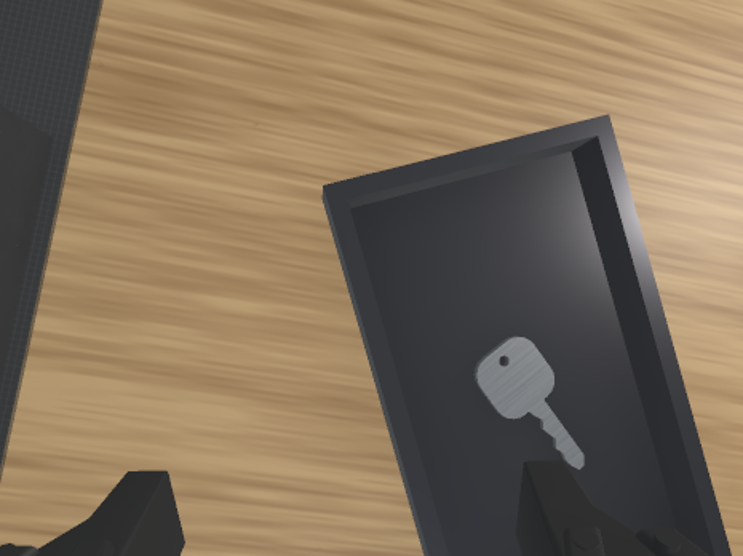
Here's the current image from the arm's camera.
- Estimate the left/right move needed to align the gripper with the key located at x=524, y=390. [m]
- Maybe 0.061 m to the right.
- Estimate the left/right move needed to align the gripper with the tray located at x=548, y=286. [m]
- Maybe 0.072 m to the right.
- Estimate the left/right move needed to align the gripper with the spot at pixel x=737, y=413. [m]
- Maybe 0.153 m to the right.
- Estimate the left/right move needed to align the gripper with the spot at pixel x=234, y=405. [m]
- Maybe 0.045 m to the left.
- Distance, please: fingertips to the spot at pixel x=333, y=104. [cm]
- About 13.8 cm.
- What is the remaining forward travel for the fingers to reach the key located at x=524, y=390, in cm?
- 6.8 cm more.
